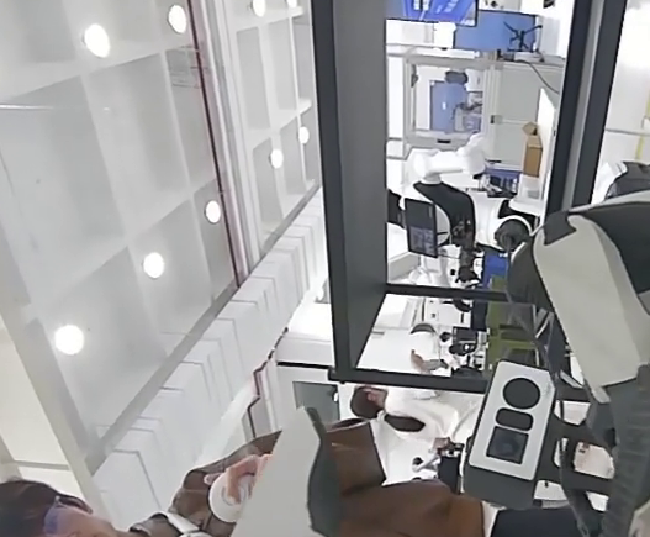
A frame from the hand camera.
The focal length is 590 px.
Tell me how far into the scene the spot at (202, 284) sits, measured from the camera. I need it in m. ~5.10 meters
Do you think the spot at (30, 368) or the spot at (70, 257) is closer to the camera? the spot at (30, 368)
What's the distance from my viewpoint to the spot at (582, 120)? I need it in m. ~0.78 meters
Which object has the greater depth, the spot at (53, 421) or the spot at (160, 427)? the spot at (160, 427)
Does the spot at (12, 69) sit beyond the 9 meters mark from the camera? Yes or no? no
Tell me the distance between the spot at (70, 257) and the spot at (12, 69). I need it in m. ~1.01 meters
